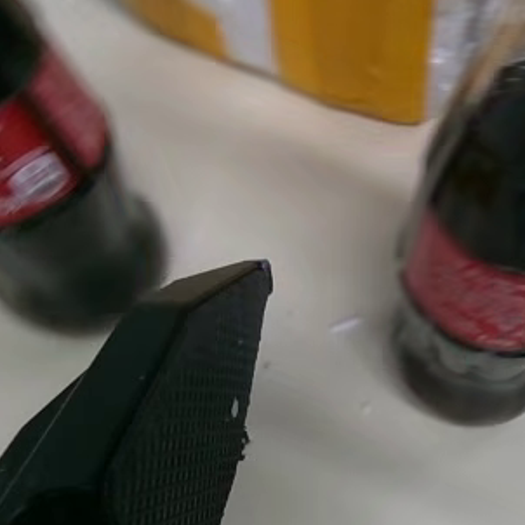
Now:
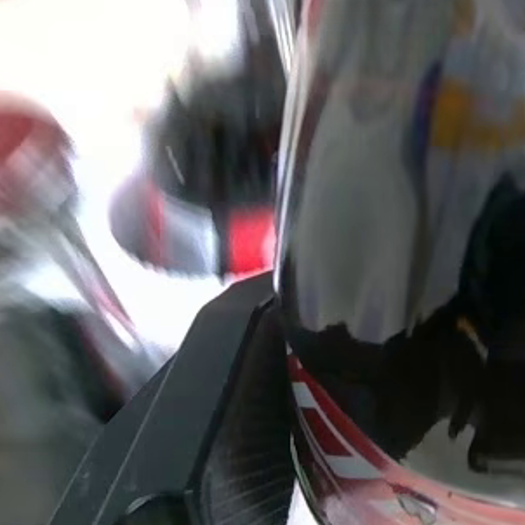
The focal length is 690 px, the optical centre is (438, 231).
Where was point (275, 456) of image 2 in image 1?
on the gripper
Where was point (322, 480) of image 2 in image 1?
on the gripper
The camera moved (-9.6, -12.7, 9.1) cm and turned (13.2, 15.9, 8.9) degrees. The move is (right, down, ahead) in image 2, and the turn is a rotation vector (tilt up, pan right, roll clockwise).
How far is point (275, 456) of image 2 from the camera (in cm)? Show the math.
Same point in image 1: it moves with the camera, so can't triangulate
Estimated depth ≈ 7.4 cm
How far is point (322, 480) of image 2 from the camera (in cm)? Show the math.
Same point in image 1: it moves with the camera, so can't triangulate
Estimated depth ≈ 7.1 cm
